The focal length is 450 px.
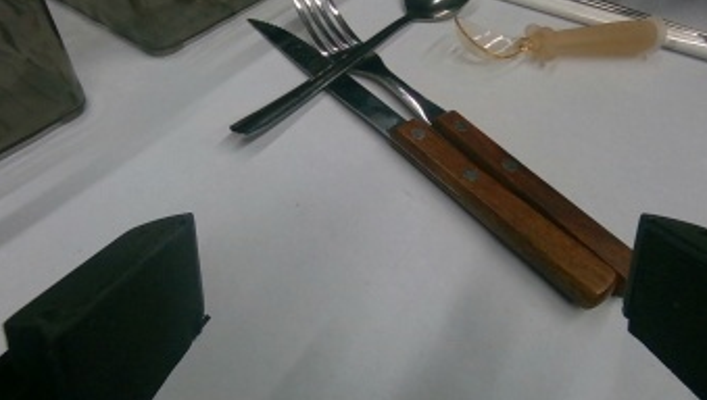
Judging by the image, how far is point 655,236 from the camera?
7.7 centimetres

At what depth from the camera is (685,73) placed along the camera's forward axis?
0.248 meters

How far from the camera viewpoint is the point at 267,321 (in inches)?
5.50

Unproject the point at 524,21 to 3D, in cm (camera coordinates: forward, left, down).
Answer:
(26.7, -10.3, -10.7)

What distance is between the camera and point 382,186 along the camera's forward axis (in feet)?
0.579

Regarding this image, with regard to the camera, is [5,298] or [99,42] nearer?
[5,298]

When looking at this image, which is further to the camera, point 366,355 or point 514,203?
point 514,203

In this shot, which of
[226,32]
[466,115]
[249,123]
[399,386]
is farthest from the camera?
[226,32]

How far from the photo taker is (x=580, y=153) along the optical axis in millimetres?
199

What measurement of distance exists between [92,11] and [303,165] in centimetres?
13.2

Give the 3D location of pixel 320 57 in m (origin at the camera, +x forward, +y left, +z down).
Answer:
(0.218, 0.016, -0.068)

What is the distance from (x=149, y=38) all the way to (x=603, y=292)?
20.9 cm

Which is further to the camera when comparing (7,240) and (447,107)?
(447,107)

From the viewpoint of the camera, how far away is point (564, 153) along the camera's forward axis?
0.650ft

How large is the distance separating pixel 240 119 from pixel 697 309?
15.9 centimetres

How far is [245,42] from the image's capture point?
8.81 inches

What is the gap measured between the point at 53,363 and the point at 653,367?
0.528 ft

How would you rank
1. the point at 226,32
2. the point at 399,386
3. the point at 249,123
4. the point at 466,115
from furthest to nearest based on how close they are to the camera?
the point at 226,32 → the point at 466,115 → the point at 249,123 → the point at 399,386

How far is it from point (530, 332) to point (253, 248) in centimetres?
9.6

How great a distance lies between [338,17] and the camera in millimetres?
231

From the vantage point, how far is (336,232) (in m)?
0.162

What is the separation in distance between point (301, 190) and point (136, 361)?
10.7cm

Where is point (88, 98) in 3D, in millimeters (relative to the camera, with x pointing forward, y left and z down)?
(191, 109, -42)
